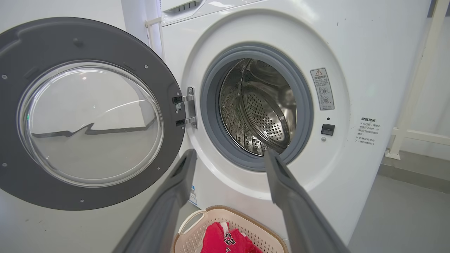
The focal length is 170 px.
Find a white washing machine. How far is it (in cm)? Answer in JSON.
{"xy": [88, 130], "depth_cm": 40.6}
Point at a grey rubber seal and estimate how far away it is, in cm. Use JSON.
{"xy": [260, 52], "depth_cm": 38.6}
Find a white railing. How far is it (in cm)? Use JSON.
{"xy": [402, 133], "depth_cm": 93.8}
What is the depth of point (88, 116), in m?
0.397
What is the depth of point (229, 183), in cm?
58.2
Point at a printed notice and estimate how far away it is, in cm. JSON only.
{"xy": [319, 75], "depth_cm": 33.0}
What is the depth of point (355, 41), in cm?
26.7
